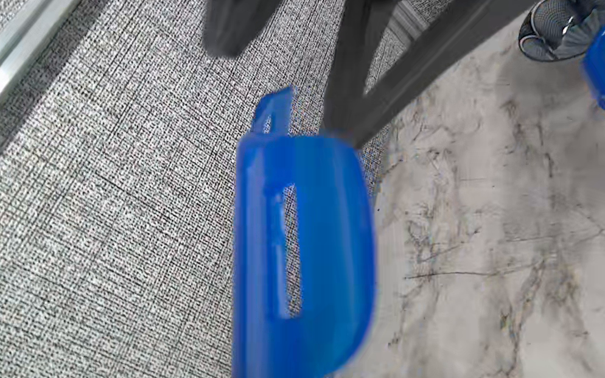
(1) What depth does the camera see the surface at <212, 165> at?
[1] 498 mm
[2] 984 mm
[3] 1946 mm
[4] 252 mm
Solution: [1] 498 mm
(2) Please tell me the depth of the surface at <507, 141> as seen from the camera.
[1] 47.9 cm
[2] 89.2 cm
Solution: [1] 47.9 cm
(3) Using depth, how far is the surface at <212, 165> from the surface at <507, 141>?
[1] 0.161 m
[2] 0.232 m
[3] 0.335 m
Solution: [3] 0.335 m
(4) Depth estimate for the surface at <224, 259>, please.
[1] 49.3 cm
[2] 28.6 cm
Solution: [1] 49.3 cm
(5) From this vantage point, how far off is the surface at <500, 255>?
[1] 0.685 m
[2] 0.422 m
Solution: [2] 0.422 m
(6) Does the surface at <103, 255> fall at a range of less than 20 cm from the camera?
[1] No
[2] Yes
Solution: [1] No
